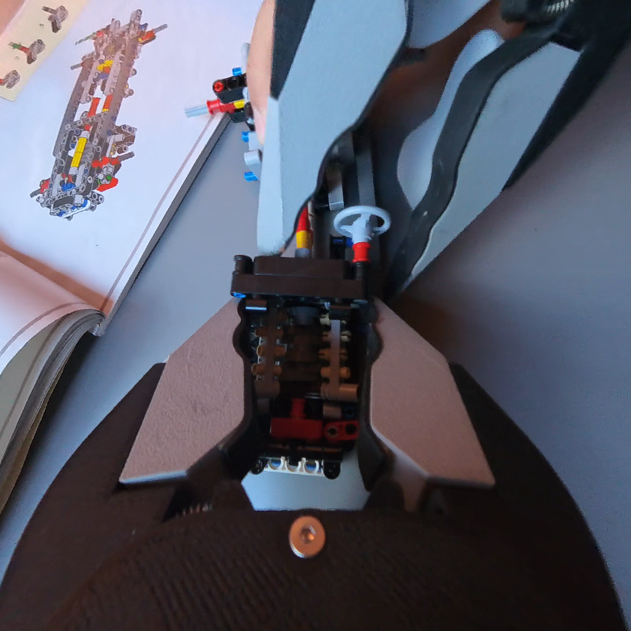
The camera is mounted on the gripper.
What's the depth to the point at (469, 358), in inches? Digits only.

6.1

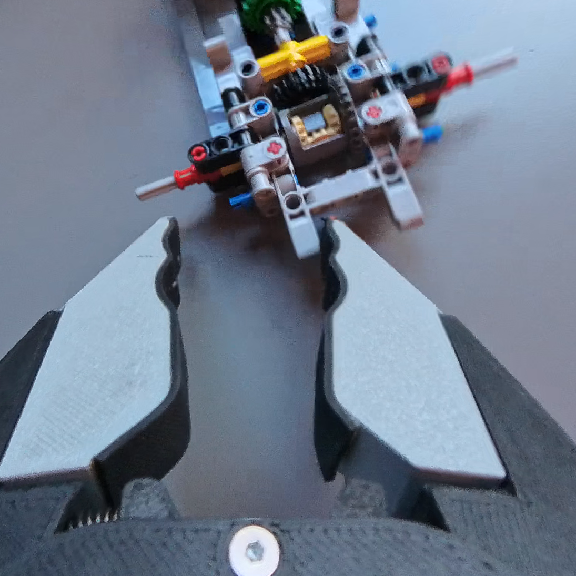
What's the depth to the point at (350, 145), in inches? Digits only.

5.5

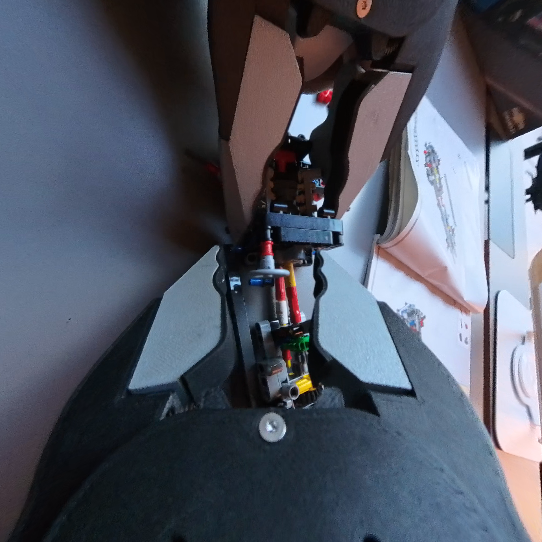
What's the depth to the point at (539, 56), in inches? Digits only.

15.5

